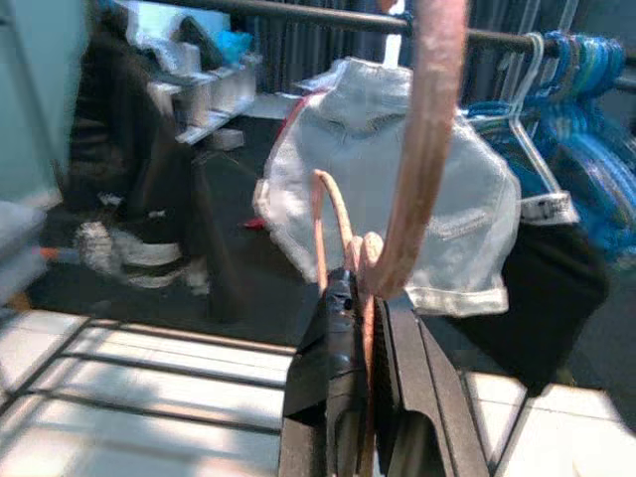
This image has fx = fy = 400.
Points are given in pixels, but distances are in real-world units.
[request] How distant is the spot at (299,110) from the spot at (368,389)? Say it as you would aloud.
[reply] Fifty-two centimetres
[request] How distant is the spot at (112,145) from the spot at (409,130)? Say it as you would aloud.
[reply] Fifty-one centimetres
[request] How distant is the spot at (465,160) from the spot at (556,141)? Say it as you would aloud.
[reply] Thirteen centimetres
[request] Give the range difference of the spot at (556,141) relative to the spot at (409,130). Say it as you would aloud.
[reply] Thirty-eight centimetres
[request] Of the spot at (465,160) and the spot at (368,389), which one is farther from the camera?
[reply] The spot at (465,160)
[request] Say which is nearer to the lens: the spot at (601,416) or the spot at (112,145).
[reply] The spot at (112,145)
